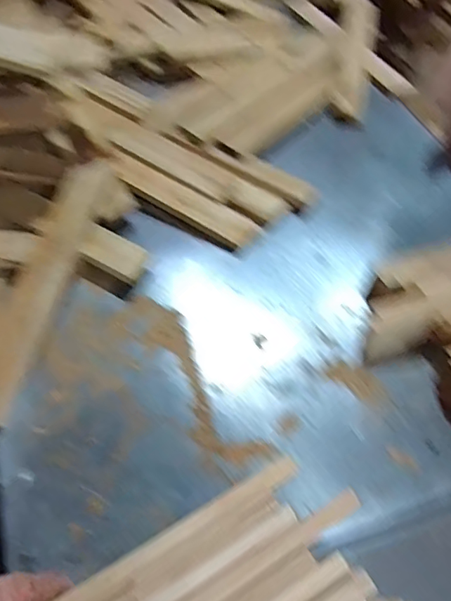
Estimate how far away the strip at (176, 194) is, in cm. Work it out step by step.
Endpoints: (110, 160), (255, 238)
True size ≈ 30.5 cm
Apparent size = sqrt((255 - 110)^2 + (238 - 160)^2) = 165 px
Focal length ≈ 520 px
Depth = focal length * true size / apparent size = 520 * 30.5 / 165 = 96.1 cm
